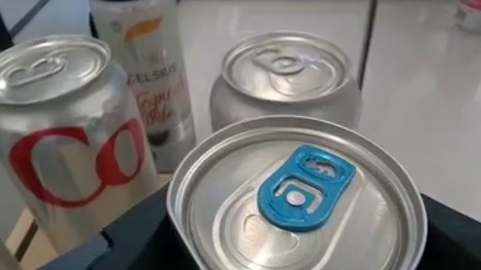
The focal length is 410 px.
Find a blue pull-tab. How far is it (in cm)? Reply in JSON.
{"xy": [297, 218], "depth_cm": 8.2}
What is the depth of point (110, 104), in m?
0.17
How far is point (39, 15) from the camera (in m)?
2.44
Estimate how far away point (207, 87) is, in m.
0.47
